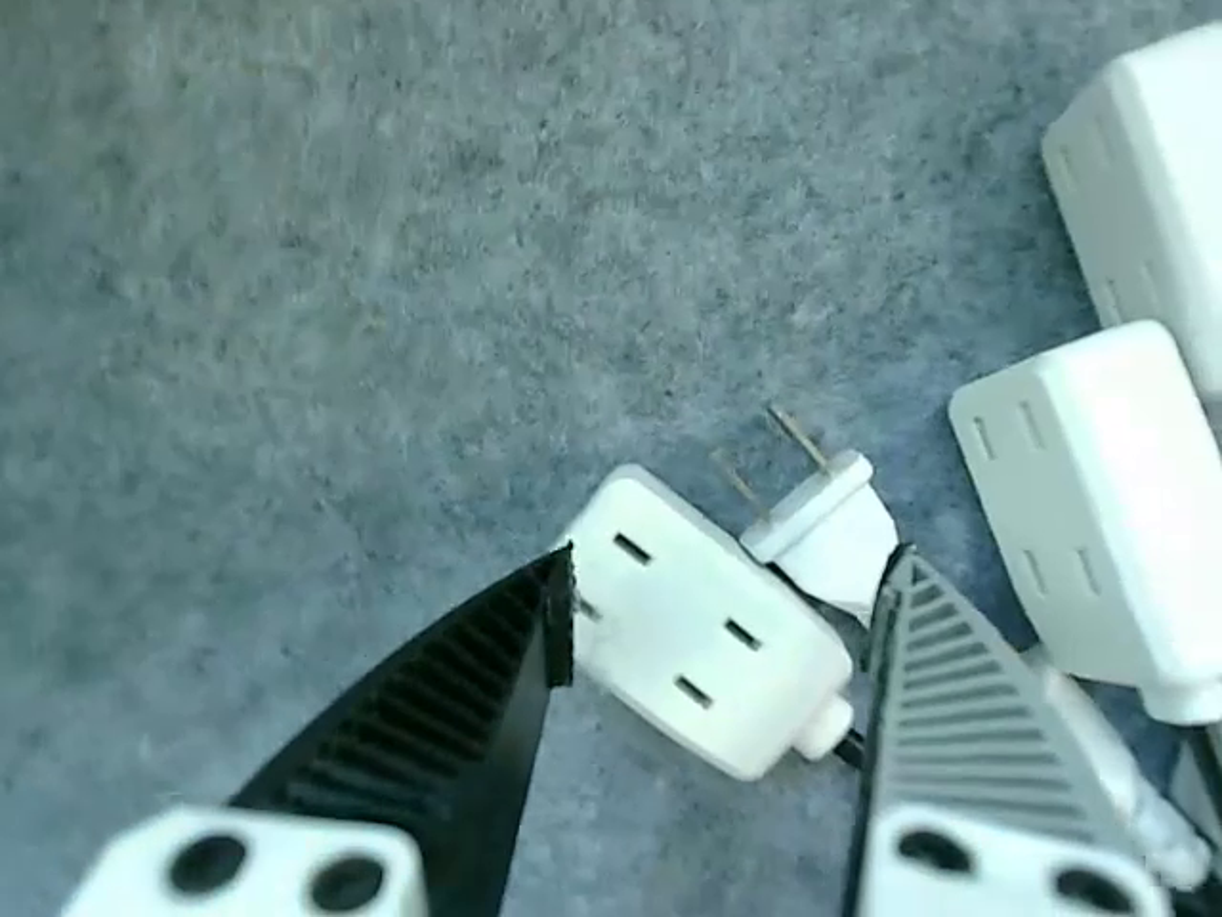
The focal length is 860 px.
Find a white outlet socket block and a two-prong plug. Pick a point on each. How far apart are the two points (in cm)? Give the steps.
White outlet socket block: pixel (703, 640), depth ≈ 13.7 cm
Two-prong plug: pixel (816, 511), depth ≈ 13.9 cm
Gap across the image ≈ 2.7 cm
Depth gap = 13.9 - 13.7 = 0.2 cm
Distance = √(gap across the image² + depth gap²) = √(2.7² + 0.2²) = 2.7 cm
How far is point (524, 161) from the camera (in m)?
0.15
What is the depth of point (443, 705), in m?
0.10
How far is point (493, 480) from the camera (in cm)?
15.3
